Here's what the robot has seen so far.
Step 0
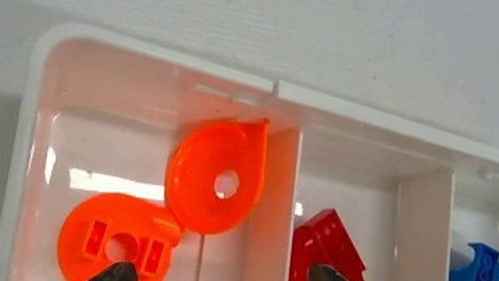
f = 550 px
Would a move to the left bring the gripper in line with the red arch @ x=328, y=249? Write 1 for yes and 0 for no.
0

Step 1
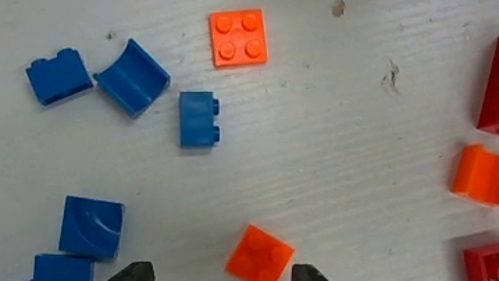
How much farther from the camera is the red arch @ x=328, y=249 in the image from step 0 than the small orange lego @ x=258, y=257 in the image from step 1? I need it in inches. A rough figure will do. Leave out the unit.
3

